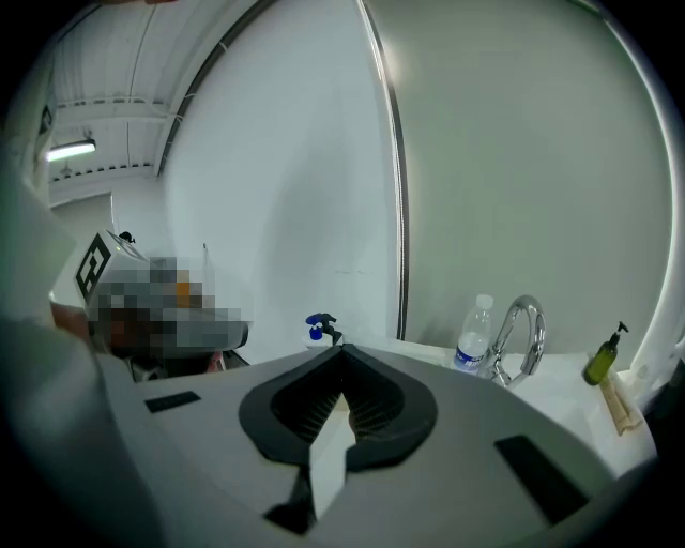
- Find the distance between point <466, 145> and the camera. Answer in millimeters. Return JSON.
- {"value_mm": 337}
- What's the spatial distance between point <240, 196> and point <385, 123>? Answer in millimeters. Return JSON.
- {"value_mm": 614}
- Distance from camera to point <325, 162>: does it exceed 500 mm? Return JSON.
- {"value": false}
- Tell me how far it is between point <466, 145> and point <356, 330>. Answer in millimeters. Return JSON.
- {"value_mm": 659}
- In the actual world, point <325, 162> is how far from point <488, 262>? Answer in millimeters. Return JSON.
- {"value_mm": 571}
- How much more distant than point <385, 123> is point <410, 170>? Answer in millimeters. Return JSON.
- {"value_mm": 121}
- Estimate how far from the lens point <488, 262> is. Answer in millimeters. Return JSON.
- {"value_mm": 413}
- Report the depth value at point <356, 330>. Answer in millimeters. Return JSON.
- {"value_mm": 478}
